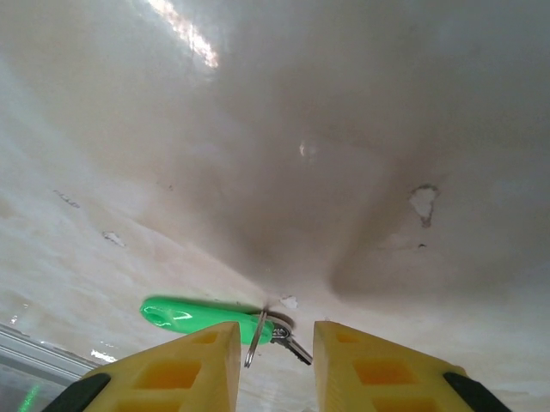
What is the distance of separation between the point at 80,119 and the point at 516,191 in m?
0.086

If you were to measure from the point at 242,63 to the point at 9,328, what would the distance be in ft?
0.620

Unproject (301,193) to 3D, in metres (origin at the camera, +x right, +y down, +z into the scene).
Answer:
(0.006, -0.003, 0.072)

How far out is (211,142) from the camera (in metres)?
0.066

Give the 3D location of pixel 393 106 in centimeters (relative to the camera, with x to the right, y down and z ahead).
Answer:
(1.9, -1.7, 5.5)

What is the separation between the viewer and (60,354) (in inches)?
7.28

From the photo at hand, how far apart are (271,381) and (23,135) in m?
0.145

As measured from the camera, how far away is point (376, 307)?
0.100 m

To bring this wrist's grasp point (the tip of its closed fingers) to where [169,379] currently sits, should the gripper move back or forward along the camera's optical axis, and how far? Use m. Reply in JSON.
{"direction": "back", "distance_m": 0.021}

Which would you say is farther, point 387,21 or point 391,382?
point 391,382

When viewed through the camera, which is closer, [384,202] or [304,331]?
[384,202]

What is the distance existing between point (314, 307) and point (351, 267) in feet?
0.080

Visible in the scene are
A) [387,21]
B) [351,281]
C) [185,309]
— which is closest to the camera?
[387,21]

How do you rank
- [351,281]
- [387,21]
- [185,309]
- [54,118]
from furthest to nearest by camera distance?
[185,309]
[351,281]
[54,118]
[387,21]

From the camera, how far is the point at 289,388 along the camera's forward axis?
0.545ft

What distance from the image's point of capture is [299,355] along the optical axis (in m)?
0.129

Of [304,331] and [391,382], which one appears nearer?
[391,382]

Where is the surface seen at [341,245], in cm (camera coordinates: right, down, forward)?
(1.6, 0.9, 8.2)

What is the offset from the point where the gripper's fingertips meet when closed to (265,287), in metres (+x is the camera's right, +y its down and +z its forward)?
(-0.003, -0.012, 0.008)

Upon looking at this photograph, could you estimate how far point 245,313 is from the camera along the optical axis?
114mm

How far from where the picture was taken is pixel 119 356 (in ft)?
0.563

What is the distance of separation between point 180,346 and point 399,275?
0.056 metres

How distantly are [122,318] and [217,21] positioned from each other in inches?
4.87

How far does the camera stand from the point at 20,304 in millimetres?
142

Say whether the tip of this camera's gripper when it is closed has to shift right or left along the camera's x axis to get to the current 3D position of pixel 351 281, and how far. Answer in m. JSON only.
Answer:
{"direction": "right", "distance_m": 0.020}

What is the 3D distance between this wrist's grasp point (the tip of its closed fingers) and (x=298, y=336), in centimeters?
3.2

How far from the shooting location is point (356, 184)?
0.223 ft
